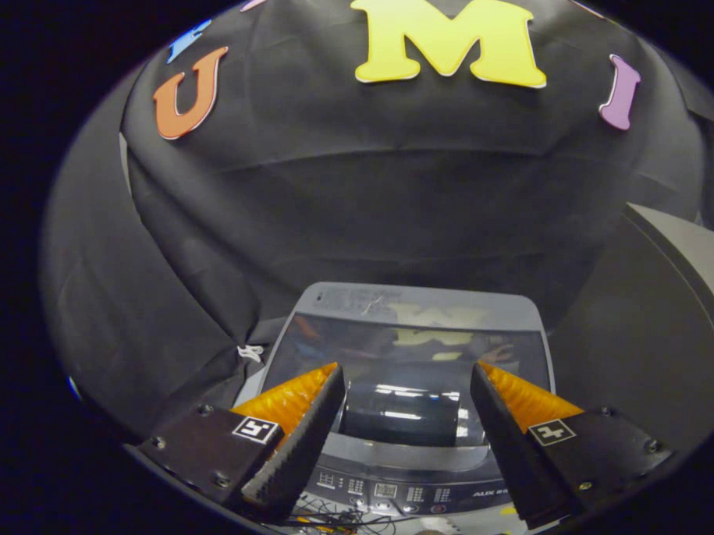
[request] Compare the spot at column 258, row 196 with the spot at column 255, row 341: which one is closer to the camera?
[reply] It's the spot at column 258, row 196.
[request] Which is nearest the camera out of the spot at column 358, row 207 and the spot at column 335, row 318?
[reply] The spot at column 335, row 318, I think.
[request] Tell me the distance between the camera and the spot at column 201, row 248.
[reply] Roughly 0.714 metres from the viewpoint.
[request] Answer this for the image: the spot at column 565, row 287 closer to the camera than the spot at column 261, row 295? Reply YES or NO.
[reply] YES.
